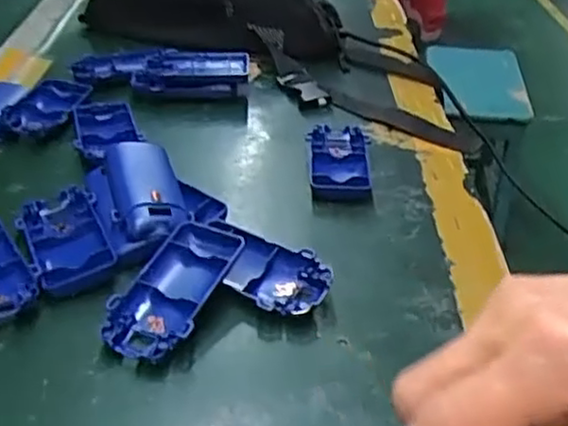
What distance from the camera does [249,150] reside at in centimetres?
57.1

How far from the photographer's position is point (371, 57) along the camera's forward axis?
74.3 cm

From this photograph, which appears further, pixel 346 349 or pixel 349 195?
pixel 349 195

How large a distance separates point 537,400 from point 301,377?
0.190 m

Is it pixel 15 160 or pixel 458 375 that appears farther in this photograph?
pixel 15 160

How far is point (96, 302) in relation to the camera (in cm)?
40.5

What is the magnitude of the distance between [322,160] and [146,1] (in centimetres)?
35.4

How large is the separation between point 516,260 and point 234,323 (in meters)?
1.526

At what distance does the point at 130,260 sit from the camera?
43.0 centimetres

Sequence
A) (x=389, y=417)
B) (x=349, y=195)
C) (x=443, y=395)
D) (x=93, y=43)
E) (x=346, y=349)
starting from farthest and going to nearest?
1. (x=93, y=43)
2. (x=349, y=195)
3. (x=346, y=349)
4. (x=389, y=417)
5. (x=443, y=395)

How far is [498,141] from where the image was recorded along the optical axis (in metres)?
1.569

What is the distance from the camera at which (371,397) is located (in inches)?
13.94

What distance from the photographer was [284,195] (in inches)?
20.45

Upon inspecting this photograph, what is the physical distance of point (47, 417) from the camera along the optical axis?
0.338m

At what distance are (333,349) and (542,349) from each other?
20.4cm

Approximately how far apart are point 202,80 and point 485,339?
48.5 centimetres

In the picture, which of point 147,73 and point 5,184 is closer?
point 5,184

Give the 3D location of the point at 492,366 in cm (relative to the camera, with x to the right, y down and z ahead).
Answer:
(5.9, 4.4, 19.8)

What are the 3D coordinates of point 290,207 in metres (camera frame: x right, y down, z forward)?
(0.005, -0.004, 0.505)

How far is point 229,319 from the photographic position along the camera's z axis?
394 mm

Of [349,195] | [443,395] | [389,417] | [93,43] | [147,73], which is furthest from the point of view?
[93,43]

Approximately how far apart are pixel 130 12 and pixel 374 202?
0.424 m

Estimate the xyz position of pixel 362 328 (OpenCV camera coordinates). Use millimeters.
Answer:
(45, 65, 395)
